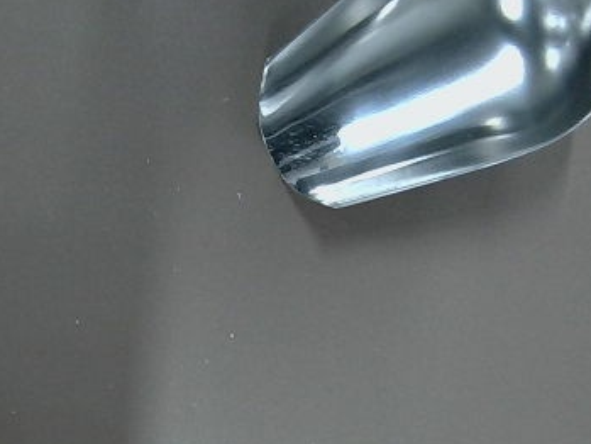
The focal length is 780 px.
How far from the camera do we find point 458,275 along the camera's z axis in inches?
13.98

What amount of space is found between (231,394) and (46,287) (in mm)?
96

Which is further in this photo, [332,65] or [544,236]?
[544,236]

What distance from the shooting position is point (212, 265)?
348 mm

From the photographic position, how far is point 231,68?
0.35 meters

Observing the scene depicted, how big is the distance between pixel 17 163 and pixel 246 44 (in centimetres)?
11.5

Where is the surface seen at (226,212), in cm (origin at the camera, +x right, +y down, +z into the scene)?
(-3.1, -0.4, 35.0)

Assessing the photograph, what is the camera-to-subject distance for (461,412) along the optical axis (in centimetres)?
35.2

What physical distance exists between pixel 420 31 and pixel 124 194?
14.3cm

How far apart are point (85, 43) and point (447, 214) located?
0.18 meters

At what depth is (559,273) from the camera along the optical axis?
358 mm

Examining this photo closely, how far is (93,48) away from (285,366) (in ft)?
0.55

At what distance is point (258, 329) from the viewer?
34.8cm

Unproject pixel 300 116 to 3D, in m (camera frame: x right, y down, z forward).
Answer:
(0.002, -0.045, 0.341)

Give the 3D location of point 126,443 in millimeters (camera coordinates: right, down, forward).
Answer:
(-76, 99, 341)

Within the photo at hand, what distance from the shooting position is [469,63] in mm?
335

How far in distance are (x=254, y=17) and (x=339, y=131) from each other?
2.60 inches

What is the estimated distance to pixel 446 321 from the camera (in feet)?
1.16

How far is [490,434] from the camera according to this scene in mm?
352
